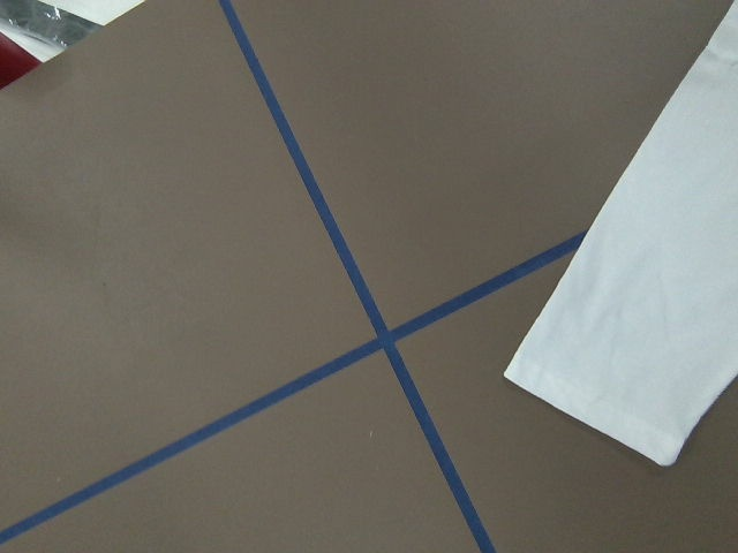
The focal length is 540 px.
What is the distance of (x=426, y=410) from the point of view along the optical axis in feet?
1.375

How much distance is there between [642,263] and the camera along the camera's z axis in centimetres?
40.6

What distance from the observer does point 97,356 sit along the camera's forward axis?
0.478 metres

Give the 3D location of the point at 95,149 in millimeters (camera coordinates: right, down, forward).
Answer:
(-262, -125, 512)

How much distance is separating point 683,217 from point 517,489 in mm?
240

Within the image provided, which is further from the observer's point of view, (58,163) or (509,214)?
(58,163)

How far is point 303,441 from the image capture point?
1.418ft

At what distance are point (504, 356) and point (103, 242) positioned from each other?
37.1cm

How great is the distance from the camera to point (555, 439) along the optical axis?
39.9 centimetres

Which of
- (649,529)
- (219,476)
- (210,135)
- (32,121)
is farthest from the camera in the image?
(32,121)

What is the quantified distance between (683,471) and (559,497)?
0.287ft

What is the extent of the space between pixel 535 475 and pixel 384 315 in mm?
165

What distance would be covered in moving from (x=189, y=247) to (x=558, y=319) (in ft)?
1.043

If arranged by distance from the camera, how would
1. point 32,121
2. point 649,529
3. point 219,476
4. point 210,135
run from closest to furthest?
point 649,529 → point 219,476 → point 210,135 → point 32,121

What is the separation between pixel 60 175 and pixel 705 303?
569mm

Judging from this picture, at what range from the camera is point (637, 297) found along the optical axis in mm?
403

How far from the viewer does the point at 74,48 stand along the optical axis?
533 mm

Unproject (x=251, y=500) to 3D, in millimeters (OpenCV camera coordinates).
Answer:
(-95, 178, 432)

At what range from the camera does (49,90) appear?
0.532 meters

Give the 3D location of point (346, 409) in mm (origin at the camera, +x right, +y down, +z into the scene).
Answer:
(-19, 104, 430)

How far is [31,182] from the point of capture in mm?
519

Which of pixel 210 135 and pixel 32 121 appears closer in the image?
pixel 210 135
